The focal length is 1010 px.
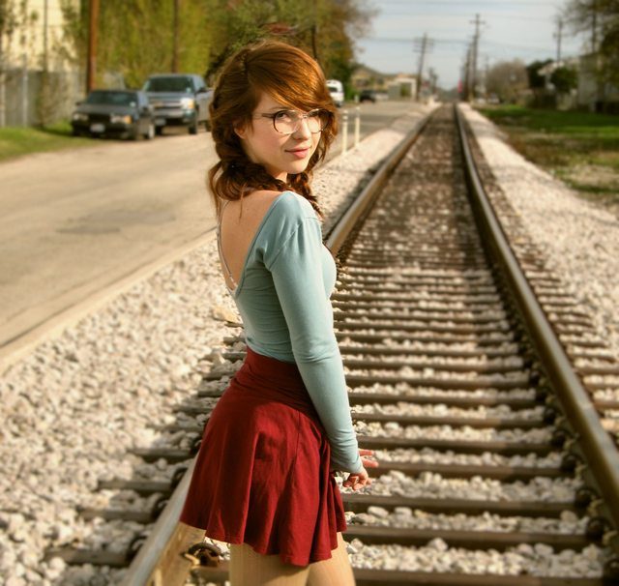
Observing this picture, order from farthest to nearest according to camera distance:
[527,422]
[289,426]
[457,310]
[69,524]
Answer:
1. [457,310]
2. [527,422]
3. [69,524]
4. [289,426]

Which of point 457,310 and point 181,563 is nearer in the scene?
point 181,563

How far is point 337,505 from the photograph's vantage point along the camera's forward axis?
7.02ft

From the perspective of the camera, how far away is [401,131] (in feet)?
123

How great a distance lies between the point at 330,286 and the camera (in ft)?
6.65

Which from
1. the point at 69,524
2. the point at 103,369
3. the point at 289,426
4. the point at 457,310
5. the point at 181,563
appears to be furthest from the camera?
the point at 457,310

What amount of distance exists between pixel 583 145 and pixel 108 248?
23.6 meters

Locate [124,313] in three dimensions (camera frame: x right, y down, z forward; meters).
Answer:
(-1.40, 0.16, 7.59)

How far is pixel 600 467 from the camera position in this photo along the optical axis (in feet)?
13.8

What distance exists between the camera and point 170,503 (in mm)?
3678

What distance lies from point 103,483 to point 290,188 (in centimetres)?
272

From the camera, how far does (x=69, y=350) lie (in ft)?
21.6

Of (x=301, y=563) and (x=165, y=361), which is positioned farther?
(x=165, y=361)

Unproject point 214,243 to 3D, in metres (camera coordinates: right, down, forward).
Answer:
(-0.30, -0.16, 3.15)

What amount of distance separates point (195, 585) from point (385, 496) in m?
1.07

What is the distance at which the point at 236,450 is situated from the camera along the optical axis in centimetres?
202

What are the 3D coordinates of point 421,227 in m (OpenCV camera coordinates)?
(1.34, -0.78, 12.04)

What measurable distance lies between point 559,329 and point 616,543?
10.5 ft

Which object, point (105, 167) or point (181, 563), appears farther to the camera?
point (105, 167)

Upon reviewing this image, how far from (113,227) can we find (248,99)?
1088 cm

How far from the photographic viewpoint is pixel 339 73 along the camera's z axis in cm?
369

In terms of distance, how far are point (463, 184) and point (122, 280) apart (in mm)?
10162

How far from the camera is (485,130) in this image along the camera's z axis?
41.8 meters
